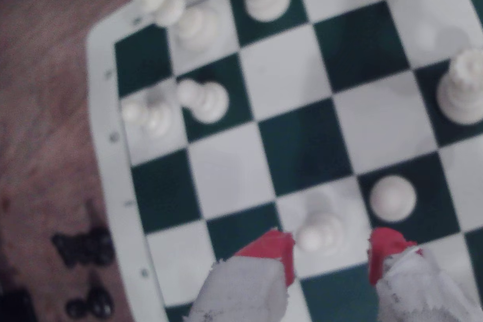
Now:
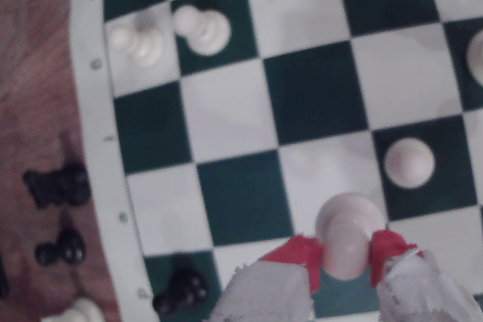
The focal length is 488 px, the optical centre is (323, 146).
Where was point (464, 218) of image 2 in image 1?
[449, 245]
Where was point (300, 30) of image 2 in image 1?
[287, 93]
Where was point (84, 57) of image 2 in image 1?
[103, 131]
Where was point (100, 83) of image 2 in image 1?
[118, 154]
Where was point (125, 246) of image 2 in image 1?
[148, 299]
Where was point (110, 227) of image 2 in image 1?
[134, 283]
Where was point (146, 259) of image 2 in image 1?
[167, 309]
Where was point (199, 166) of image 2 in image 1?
[208, 222]
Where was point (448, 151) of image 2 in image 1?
[429, 186]
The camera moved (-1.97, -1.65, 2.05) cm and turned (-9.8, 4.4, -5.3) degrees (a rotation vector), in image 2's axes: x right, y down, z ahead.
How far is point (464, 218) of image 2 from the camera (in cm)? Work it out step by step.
Same point in image 1: (449, 245)
Lens distortion: too large to triangulate
Depth by eye ≈ 18.6 cm
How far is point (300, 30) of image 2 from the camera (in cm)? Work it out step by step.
Same point in image 1: (287, 93)
Lens distortion: small
With the camera's turn undone = (287, 93) rotated by (9.8, -4.4, 5.3) degrees = (256, 0)
Parallax in x = 256 − 300 = -44 px
Pixels from centre = 256 − 323 = -67 px
Depth = (focal length × move right − pixels from centre × move ahead) ÷ parallax = (488 × (-1.97) − (-67) × 2.05) ÷ (-44) = (-961.36 − (-137.35)) ÷ (-44) = -824.01 ÷ (-44) = 18.7 cm
